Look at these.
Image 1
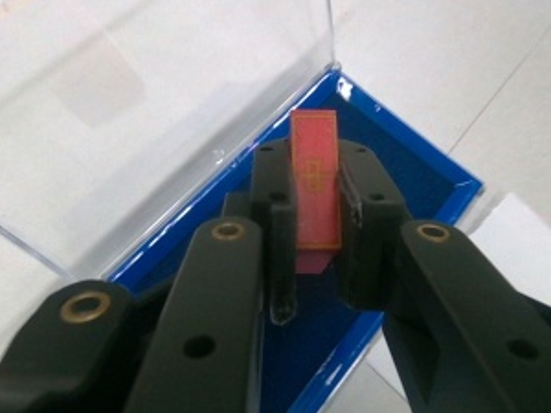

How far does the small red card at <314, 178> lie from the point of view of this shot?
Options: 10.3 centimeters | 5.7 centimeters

10.3 centimeters

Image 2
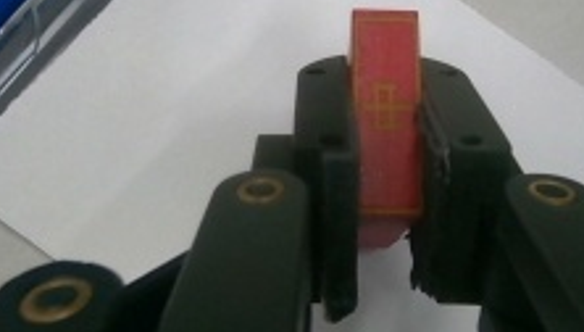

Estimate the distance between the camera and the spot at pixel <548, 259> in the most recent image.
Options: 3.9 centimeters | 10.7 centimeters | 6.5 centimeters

6.5 centimeters

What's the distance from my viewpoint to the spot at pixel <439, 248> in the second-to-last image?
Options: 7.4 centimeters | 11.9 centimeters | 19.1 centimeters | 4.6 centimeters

7.4 centimeters

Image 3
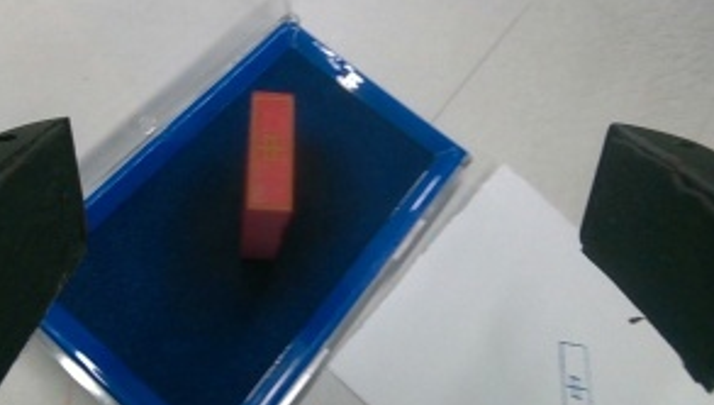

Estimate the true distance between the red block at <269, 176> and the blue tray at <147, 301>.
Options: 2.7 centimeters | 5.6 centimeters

5.6 centimeters

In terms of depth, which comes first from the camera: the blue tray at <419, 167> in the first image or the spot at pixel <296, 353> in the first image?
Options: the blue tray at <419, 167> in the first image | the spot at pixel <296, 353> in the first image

the spot at pixel <296, 353> in the first image

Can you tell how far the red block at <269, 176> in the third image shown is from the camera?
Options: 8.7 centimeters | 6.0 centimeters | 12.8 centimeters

12.8 centimeters

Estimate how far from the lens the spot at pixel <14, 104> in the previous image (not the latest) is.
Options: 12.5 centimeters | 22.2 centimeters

12.5 centimeters

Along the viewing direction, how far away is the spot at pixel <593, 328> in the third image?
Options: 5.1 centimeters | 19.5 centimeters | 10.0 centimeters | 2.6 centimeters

19.5 centimeters

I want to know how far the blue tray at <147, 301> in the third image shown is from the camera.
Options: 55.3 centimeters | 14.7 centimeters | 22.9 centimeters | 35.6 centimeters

14.7 centimeters

